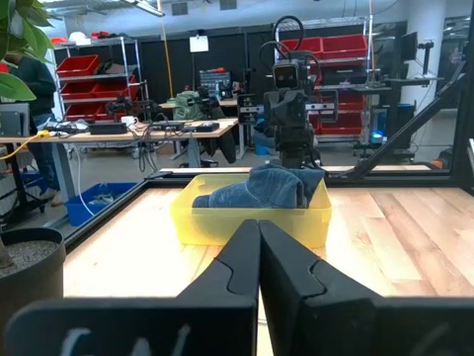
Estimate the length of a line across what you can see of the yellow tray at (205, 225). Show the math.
Actual size ≈ 25.0 cm
Edges: (171, 208), (331, 212)
Apparent size = √((331 − 171)² + (212 − 208)²) = 160 px
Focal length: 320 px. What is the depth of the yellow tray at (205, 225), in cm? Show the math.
Distance from the camera = focal length × actual size ÷ apparent size = 320 × 25.0 ÷ 160 = 50.0 cm
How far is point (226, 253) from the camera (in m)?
0.079
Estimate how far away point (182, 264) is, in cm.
46.7
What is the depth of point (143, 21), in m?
5.043
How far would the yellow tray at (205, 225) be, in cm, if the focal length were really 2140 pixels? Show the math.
Distance from the camera = focal length × actual size ÷ apparent size = 2140 × 25.0 ÷ 160 = 334.4 cm
